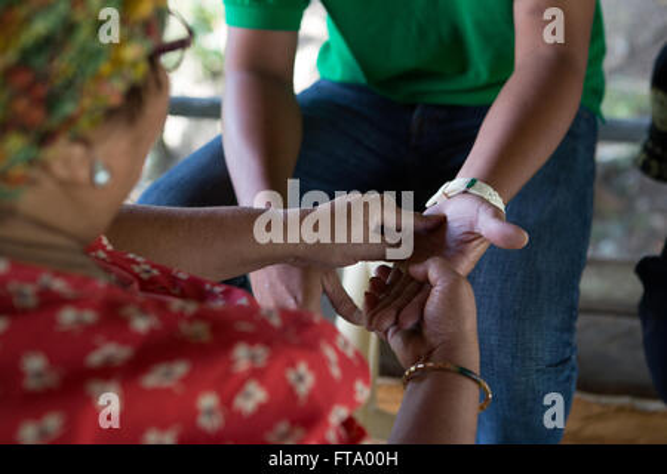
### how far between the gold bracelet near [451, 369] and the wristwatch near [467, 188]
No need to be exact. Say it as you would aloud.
Twenty-four centimetres.

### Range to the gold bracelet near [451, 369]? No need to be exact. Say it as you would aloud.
Eighty-nine centimetres.

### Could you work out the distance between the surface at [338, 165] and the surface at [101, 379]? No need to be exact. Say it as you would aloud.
Fifty-seven centimetres.

